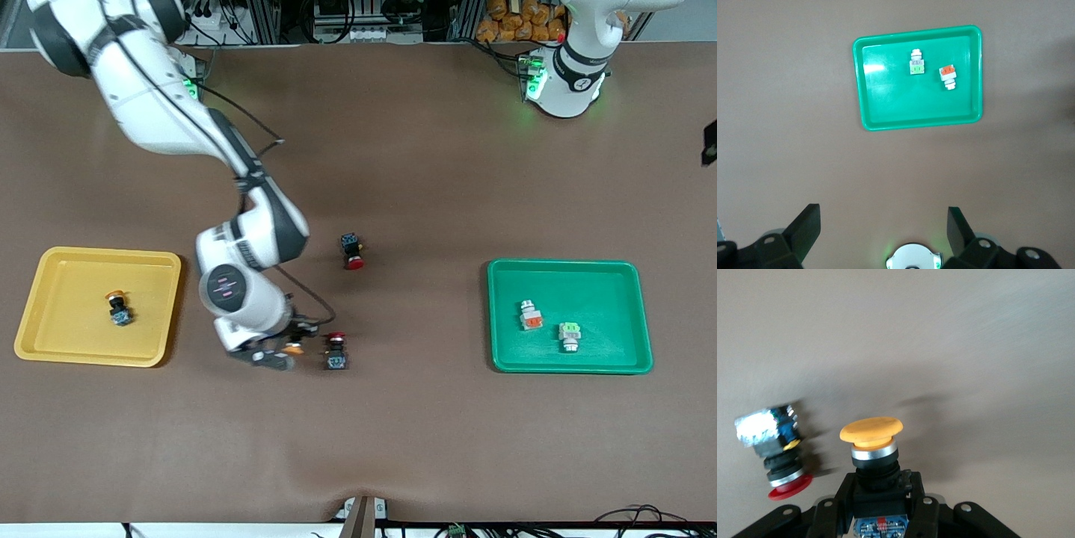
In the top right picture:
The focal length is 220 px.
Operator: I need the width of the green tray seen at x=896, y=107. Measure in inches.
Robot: 13.3 inches
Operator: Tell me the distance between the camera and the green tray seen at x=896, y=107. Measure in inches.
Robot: 24.6 inches
